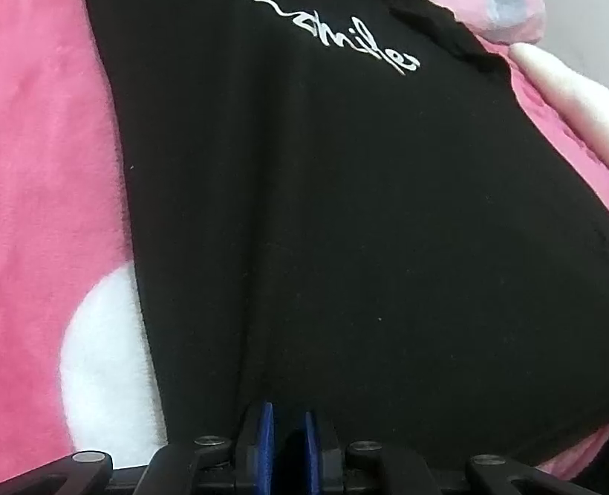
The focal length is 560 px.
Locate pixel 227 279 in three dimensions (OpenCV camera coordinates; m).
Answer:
(-0.026, 0.010, 0.185)

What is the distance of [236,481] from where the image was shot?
0.10 metres

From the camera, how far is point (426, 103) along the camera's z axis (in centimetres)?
41.6

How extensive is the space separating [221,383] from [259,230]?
0.07 meters

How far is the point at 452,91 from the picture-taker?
0.48 meters

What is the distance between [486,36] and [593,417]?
2.243ft

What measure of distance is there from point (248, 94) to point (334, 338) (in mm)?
146

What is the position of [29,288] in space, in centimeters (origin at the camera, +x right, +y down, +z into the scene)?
(-7.8, 1.1, 14.5)

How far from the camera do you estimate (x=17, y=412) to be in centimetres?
12.1

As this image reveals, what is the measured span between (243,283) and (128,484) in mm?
104

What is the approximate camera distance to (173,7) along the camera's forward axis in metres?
0.32

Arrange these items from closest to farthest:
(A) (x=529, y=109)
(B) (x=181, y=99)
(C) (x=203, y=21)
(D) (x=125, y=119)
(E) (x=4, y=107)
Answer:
(E) (x=4, y=107) < (D) (x=125, y=119) < (B) (x=181, y=99) < (C) (x=203, y=21) < (A) (x=529, y=109)

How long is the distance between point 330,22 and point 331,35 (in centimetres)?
3.6

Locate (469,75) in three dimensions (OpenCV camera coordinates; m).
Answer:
(0.175, -0.184, 0.558)

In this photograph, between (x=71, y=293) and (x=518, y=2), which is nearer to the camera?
(x=71, y=293)

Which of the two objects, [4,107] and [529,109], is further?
[529,109]

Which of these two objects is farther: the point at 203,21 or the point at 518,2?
the point at 518,2

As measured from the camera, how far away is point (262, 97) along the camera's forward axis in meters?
0.29

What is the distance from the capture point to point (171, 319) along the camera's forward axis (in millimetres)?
162

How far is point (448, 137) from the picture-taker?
0.39 meters

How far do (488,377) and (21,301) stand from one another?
0.609 ft

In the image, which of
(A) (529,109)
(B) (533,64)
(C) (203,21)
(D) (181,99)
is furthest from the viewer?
(B) (533,64)

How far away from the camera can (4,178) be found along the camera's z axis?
0.17 metres
